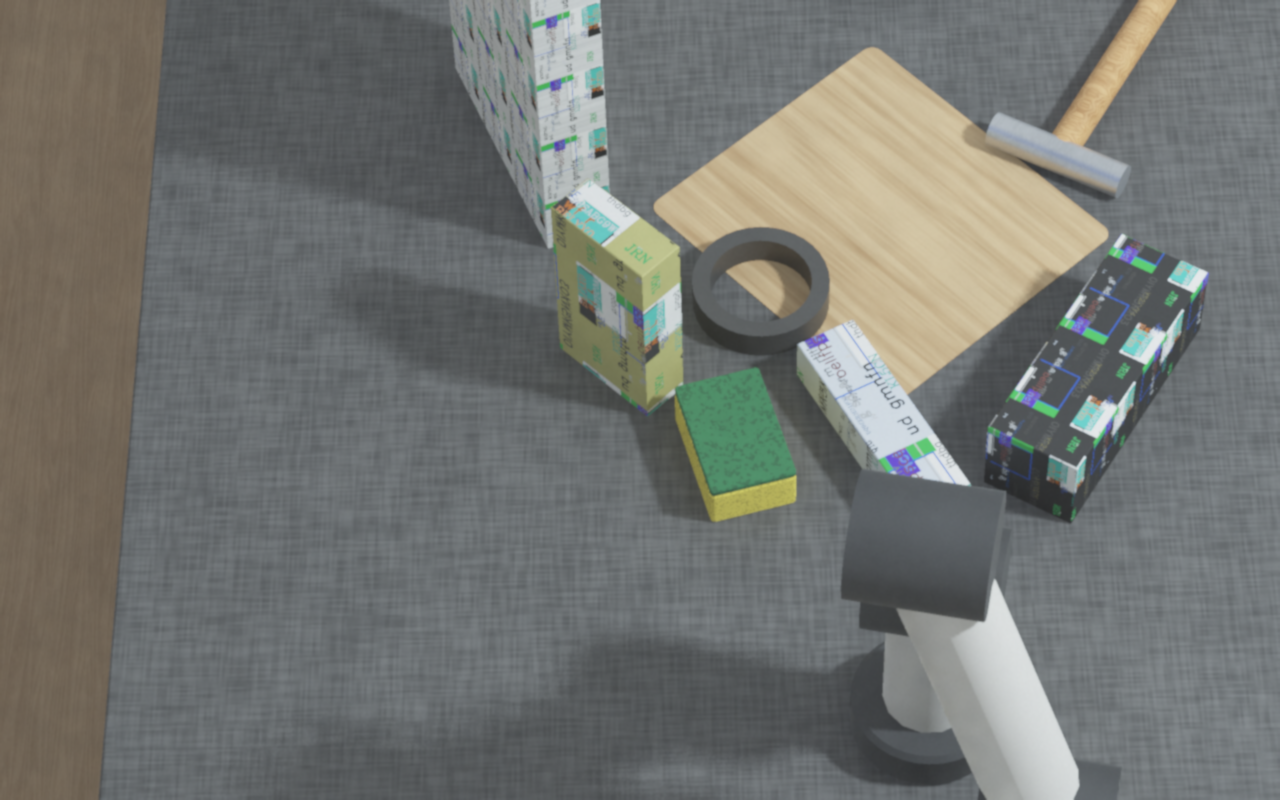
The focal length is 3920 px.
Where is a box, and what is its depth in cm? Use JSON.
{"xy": [871, 407], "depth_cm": 282.0}
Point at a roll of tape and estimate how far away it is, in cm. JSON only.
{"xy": [756, 250], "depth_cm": 294.0}
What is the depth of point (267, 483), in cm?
284.3
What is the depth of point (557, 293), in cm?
285.2
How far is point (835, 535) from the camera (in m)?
2.804
